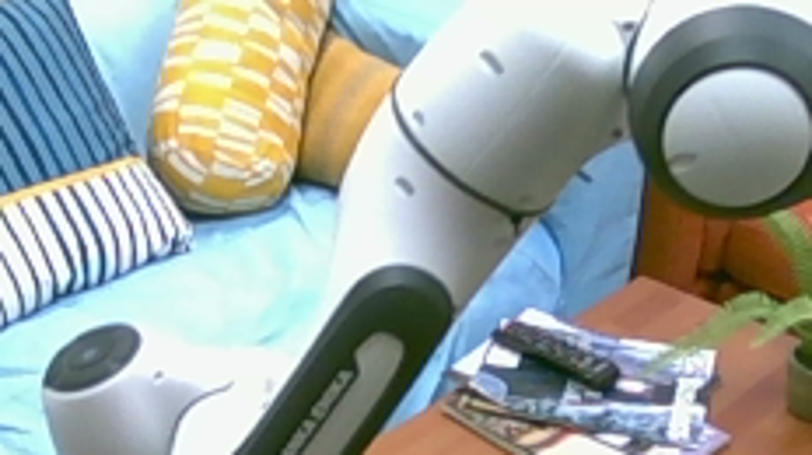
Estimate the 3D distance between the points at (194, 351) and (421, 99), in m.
0.23
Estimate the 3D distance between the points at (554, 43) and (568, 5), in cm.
2.0
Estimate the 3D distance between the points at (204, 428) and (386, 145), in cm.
21.7
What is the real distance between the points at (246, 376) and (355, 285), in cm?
15.0
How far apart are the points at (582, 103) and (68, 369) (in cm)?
36.4
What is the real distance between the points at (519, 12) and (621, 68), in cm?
6.1
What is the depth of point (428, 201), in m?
0.76
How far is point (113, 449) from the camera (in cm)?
88.2
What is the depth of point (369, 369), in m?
0.78
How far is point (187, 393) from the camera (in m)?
0.89
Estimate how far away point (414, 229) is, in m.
0.76
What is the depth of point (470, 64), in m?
0.74
